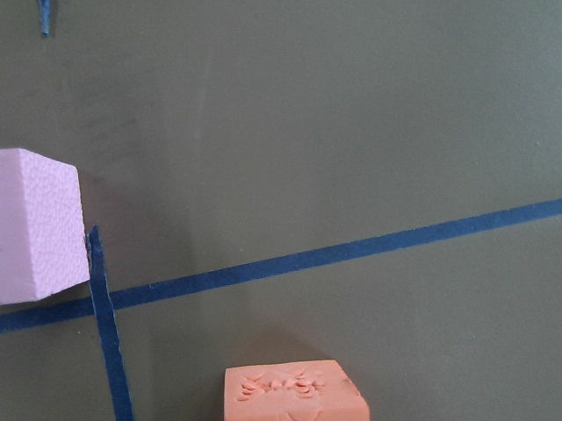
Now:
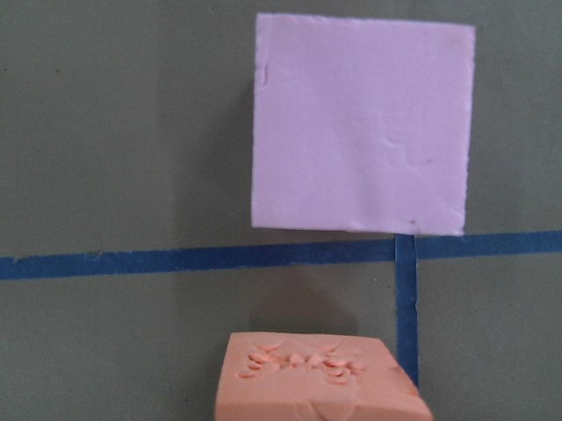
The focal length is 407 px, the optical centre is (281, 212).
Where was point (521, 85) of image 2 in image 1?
[176, 158]
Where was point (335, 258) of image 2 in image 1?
[42, 320]
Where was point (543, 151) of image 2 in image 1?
[206, 206]
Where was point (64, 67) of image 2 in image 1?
out of view
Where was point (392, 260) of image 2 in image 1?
[93, 314]
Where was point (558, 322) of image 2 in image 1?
[246, 341]
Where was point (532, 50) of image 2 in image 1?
[181, 130]
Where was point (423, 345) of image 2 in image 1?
[132, 380]
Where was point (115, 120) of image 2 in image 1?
out of view
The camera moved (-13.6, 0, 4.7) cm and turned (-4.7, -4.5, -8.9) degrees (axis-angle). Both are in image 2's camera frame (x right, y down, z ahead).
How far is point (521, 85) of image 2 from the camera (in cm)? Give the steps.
In image 1: (176, 158)
Lens distortion: small
With the camera's turn undone = (176, 158) rotated by (4.7, 4.5, 8.9) degrees = (220, 112)
Shift in x = 220 - 521 = -301 px
Pixels from centre = 220 - 281 = -61 px
Depth = (focal length * move right - pixels from centre * move ahead) / shift = (407 * (-13.6) - (-61) * 4.7) / (-301) = (-5535.2 - (-286.7)) / (-301) = -5248.5 / (-301) = 17.4 cm
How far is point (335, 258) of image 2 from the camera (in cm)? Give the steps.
In image 1: (42, 320)
Lens distortion: small
With the camera's turn undone = (42, 320) rotated by (4.7, 4.5, 8.9) degrees = (76, 248)
Shift in x = 76 - 335 = -259 px
Pixels from centre = 76 - 281 = -205 px
Depth = (focal length * move right - pixels from centre * move ahead) / shift = (407 * (-13.6) - (-205) * 4.7) / (-259) = (-5535.2 - (-963.5)) / (-259) = -4571.7 / (-259) = 17.7 cm
